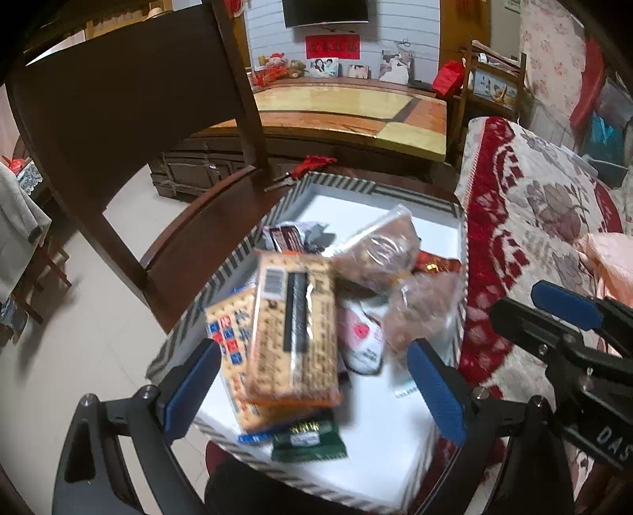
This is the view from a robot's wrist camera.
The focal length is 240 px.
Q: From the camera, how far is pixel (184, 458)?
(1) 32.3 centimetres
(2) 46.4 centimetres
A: (2) 46.4 centimetres
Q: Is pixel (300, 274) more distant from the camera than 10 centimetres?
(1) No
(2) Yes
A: (2) Yes
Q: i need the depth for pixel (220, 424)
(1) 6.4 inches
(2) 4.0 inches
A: (1) 6.4 inches
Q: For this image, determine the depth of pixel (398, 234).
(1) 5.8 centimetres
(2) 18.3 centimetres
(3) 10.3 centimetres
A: (2) 18.3 centimetres
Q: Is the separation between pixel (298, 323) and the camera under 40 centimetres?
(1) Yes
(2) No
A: (1) Yes
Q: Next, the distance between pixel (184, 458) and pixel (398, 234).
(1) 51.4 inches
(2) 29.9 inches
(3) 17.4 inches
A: (2) 29.9 inches
